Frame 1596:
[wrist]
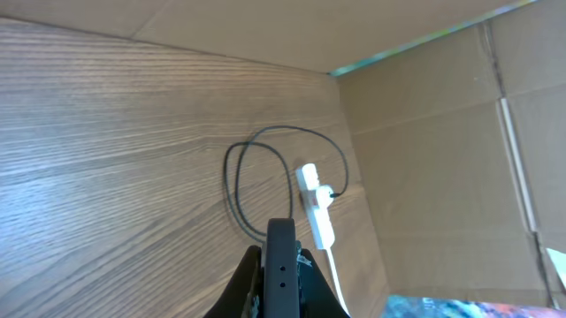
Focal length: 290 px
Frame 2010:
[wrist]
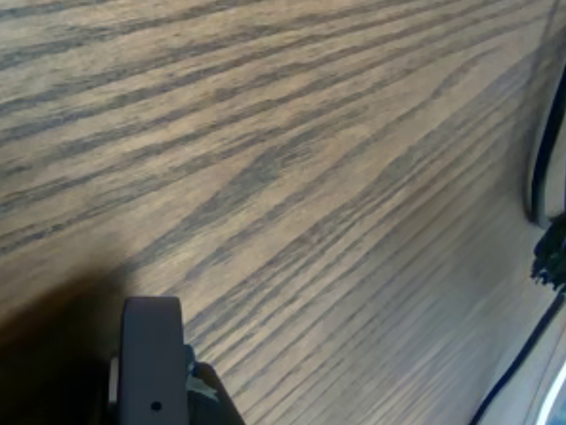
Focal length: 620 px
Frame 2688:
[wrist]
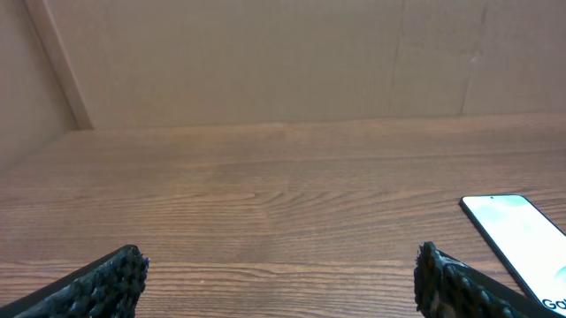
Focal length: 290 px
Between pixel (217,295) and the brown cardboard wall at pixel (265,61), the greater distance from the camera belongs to the brown cardboard wall at pixel (265,61).
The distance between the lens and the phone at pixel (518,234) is 30.2 centimeters.
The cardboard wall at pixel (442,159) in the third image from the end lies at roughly 87.6 centimeters from the camera.
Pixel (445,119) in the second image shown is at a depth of 16.5 centimeters.
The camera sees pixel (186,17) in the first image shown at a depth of 39.7 centimeters.
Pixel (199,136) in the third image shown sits 59.2 centimeters from the camera.
